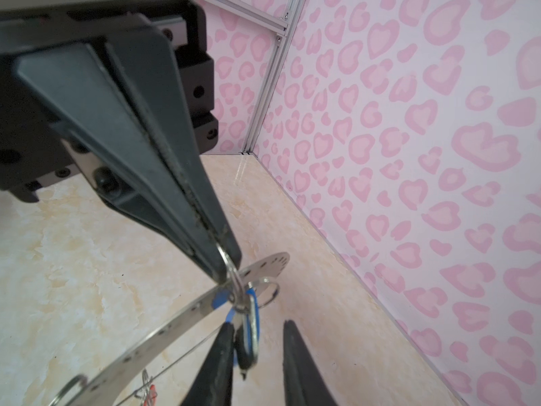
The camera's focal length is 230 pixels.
Does the blue-tagged key at (252,326) lie beyond 4 cm of the camera?
Answer:
Yes.
Using depth, how far is the orange-red tag at (151,389) from the blue-tagged key at (252,326)? [cm]
Answer:
32.1
What's farther from the viewpoint: the spot at (483,110) or the orange-red tag at (151,389)?
Answer:
spot at (483,110)
